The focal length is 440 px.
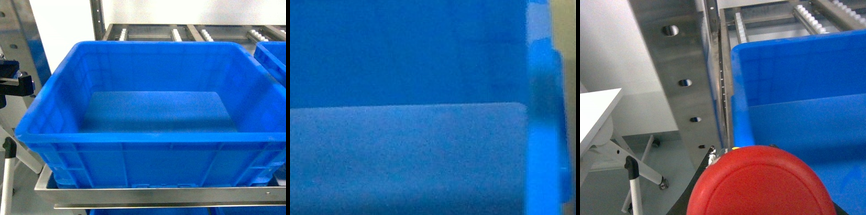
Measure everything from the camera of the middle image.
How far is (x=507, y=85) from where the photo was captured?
0.424 meters

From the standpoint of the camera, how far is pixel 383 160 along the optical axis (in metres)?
0.424

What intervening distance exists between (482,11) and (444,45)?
0.049 meters

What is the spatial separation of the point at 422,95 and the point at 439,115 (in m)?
0.025

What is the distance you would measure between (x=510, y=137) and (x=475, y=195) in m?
0.069

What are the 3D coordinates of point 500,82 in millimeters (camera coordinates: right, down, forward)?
(65, -24, 423)

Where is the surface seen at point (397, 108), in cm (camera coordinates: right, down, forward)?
(-3.5, 0.2, 46.4)

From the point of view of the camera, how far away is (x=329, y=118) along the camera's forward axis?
47.6 cm

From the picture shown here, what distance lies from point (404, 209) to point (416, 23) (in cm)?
15.9

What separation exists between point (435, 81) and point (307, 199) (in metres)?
0.157

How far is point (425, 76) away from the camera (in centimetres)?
43.3

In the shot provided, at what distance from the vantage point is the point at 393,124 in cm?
45.2

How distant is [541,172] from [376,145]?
0.858ft

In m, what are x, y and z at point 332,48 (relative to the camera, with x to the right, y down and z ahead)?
(-0.088, -0.052, 0.432)

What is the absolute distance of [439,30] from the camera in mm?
395

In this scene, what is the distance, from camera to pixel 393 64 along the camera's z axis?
0.431 meters

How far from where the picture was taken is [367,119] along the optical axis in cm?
46.4

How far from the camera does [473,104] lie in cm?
44.7
